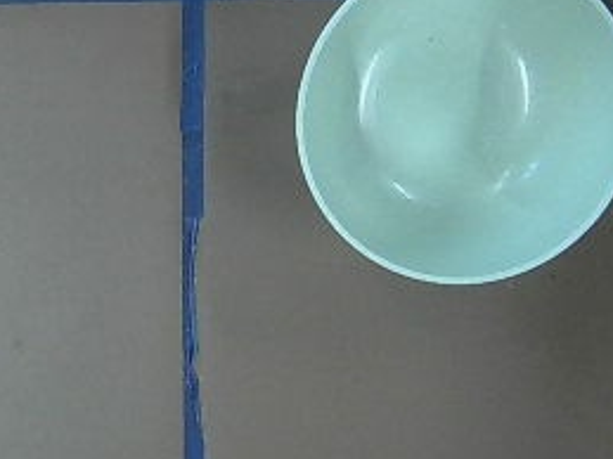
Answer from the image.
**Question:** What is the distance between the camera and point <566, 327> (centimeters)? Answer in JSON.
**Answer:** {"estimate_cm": 52.3}

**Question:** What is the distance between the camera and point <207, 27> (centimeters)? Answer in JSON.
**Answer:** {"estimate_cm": 47.4}

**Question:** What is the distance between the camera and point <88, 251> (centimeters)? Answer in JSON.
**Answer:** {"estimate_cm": 49.1}

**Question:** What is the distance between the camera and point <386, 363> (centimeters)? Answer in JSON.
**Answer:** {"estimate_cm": 51.8}

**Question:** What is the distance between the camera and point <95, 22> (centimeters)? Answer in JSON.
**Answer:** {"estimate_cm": 46.8}

